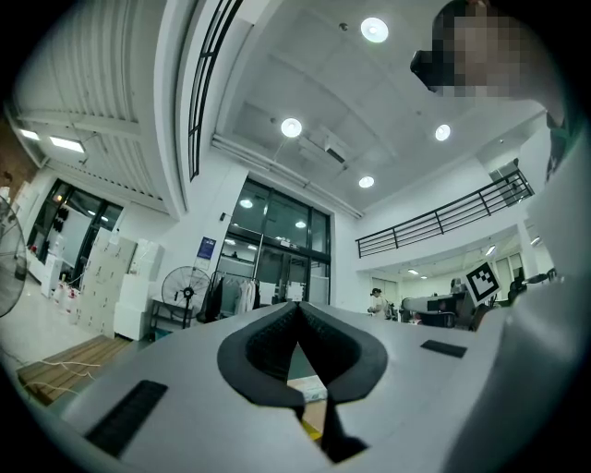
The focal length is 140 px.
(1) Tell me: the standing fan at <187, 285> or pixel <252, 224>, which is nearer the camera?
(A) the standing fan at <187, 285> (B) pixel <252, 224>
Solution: (A)
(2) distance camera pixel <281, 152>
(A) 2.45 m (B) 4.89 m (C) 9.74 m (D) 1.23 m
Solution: (B)
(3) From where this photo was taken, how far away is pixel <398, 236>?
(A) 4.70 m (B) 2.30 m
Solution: (A)
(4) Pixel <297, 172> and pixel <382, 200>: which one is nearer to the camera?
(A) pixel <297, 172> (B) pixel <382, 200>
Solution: (A)
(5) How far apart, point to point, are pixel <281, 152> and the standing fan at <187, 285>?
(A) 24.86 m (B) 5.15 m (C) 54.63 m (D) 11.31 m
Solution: (B)
